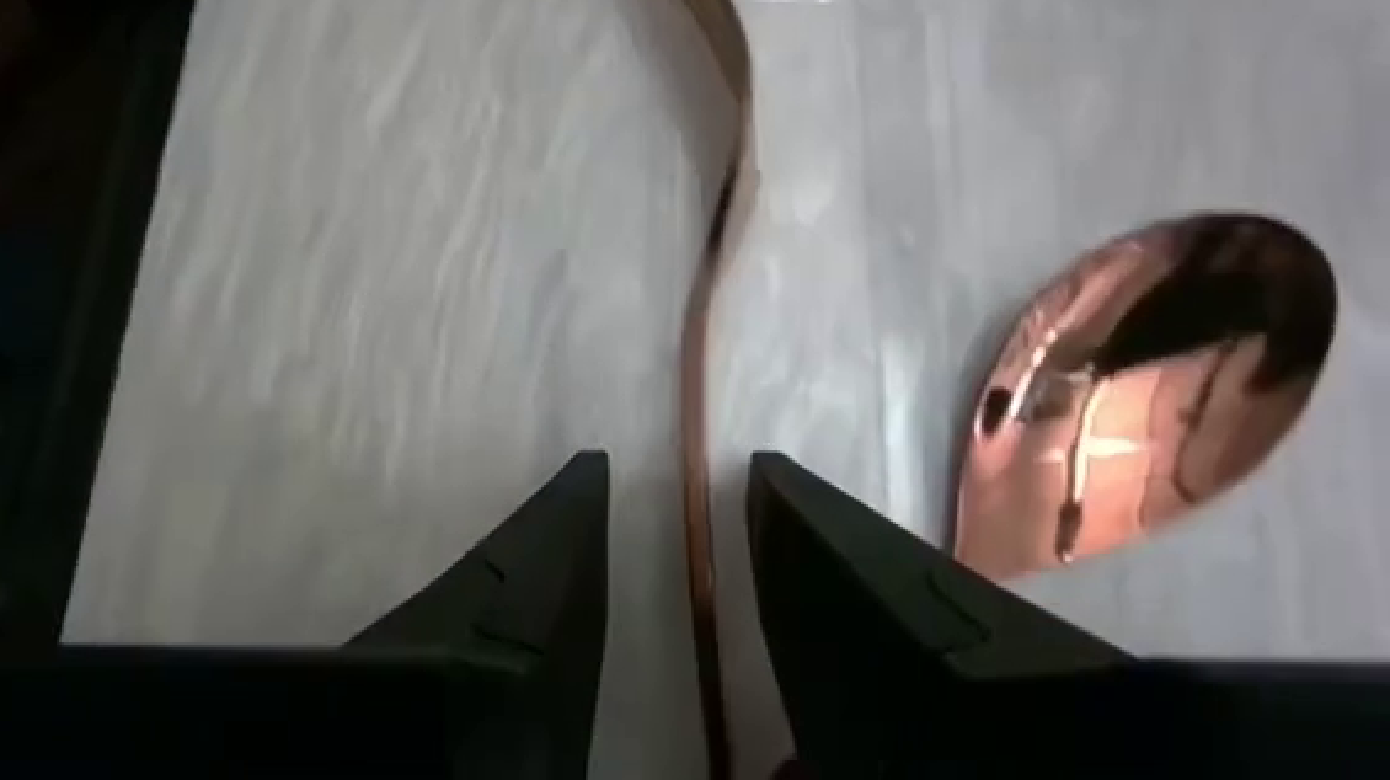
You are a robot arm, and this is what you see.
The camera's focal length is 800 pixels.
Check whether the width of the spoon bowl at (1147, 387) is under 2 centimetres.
nope

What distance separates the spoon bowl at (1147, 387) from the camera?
10.2 centimetres

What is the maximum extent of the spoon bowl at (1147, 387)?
5.6 centimetres

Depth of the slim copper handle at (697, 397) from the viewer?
11.0 centimetres

